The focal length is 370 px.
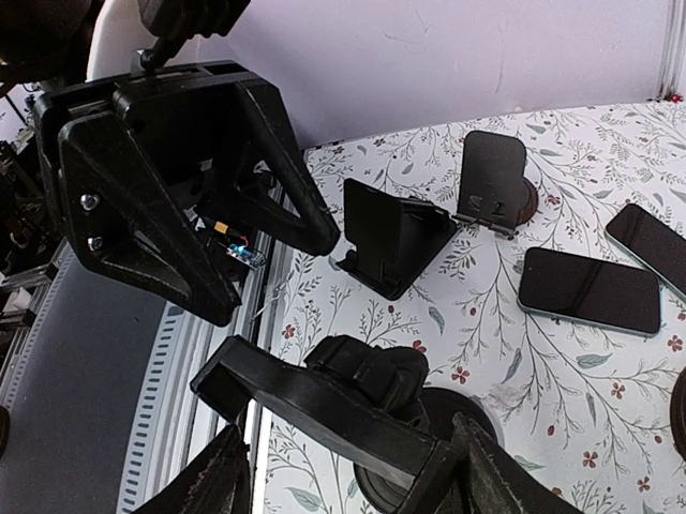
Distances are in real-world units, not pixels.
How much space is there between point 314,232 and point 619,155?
1.515ft

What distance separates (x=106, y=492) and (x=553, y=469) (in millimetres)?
436

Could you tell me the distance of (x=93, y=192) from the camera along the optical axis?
9.9cm

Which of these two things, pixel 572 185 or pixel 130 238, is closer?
pixel 130 238

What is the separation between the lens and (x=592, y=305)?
27.3 cm

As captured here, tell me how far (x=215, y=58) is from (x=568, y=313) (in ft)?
1.96

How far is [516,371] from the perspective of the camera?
27.1 centimetres

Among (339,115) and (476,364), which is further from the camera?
(339,115)

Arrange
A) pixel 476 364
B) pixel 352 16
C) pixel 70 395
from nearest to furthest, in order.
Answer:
pixel 476 364, pixel 70 395, pixel 352 16

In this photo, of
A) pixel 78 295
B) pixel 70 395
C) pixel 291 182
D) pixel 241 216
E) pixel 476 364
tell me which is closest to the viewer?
pixel 291 182

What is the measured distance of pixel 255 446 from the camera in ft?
0.95

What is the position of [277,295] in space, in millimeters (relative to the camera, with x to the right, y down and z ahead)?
(-73, 44, 395)

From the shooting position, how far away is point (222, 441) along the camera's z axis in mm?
78

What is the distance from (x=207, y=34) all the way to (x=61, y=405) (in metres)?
0.53

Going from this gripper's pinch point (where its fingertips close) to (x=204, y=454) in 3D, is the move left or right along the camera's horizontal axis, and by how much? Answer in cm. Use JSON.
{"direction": "left", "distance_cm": 3.4}

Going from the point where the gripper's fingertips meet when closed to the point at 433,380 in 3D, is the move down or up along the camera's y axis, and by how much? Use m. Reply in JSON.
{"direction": "down", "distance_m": 0.053}

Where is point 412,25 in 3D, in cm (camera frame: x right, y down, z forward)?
(10.2, -34.2, 46.5)

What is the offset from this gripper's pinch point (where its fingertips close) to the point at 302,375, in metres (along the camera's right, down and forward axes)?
(-0.012, -0.021, -0.002)

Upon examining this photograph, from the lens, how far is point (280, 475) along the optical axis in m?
0.27

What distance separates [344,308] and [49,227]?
3.58 m

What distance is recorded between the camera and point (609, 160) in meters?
0.38

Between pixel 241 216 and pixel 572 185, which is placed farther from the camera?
pixel 572 185

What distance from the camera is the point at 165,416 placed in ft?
1.08

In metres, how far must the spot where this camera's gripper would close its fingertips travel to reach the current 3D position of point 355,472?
0.20

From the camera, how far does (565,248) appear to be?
326 millimetres

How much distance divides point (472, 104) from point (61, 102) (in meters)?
0.60

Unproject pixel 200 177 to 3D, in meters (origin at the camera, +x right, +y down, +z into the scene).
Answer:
(-0.068, -0.037, 0.162)
